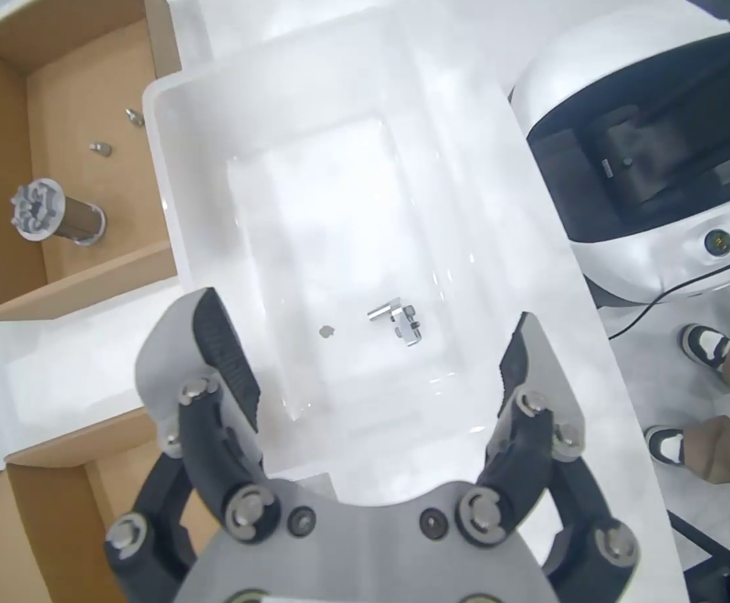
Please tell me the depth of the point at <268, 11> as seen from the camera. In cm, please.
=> 31.8 cm.
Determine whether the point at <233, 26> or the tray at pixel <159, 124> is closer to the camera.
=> The tray at pixel <159, 124>.
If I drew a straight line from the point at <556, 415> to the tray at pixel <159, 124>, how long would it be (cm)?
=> 32.2 cm.
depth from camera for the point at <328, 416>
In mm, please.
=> 284 mm.
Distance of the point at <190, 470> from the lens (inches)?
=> 2.8 in.
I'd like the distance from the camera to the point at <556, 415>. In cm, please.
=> 8.6 cm.
